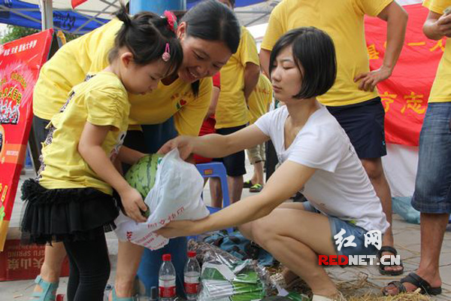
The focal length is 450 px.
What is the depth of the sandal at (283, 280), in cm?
227.1
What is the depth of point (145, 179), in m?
1.655
